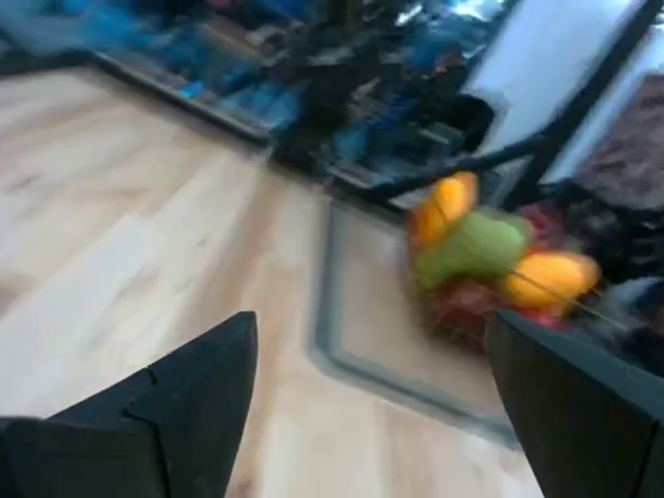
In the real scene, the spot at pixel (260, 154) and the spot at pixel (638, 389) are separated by 27.9in, point to point.
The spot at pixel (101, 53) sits 28.2in from the camera.
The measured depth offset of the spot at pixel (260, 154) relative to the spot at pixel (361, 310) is 10.3in.
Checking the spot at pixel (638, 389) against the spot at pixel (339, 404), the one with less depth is the spot at pixel (638, 389).
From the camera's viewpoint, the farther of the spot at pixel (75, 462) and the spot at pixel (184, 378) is the spot at pixel (184, 378).
